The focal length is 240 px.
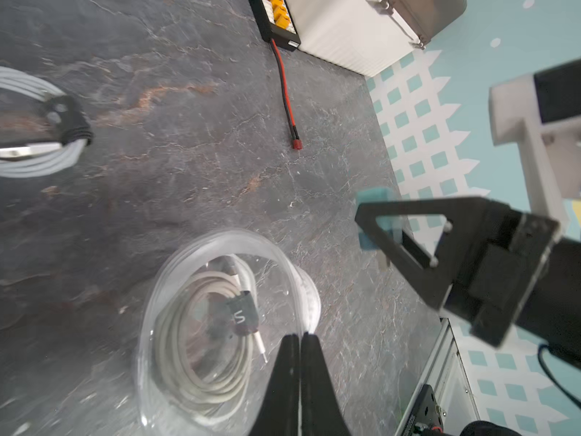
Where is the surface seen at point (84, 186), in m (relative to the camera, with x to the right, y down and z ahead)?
(-0.132, -0.019, 0.160)

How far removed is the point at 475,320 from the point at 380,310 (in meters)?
0.262

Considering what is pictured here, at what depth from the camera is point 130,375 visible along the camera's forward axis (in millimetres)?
154

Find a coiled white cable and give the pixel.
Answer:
(178,340)

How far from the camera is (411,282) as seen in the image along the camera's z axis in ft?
0.517

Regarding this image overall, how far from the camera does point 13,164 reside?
0.130m

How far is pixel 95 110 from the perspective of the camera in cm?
17.3

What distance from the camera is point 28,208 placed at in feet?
0.461

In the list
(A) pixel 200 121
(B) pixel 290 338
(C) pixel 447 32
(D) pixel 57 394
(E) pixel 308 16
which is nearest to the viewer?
(B) pixel 290 338

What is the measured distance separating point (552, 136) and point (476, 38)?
506mm

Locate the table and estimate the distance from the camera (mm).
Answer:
[171, 169], 201 mm

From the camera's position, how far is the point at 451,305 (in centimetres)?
14.5

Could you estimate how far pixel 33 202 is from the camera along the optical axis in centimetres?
14.2

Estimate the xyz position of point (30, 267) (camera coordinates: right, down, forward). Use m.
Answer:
(-0.140, 0.025, 0.136)

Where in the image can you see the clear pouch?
(296, 287)

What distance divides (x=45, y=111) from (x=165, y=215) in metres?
0.089

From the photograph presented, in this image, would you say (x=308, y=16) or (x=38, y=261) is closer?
(x=38, y=261)

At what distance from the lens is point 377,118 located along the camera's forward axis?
579 millimetres

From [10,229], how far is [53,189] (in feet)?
0.090

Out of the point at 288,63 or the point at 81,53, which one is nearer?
the point at 81,53
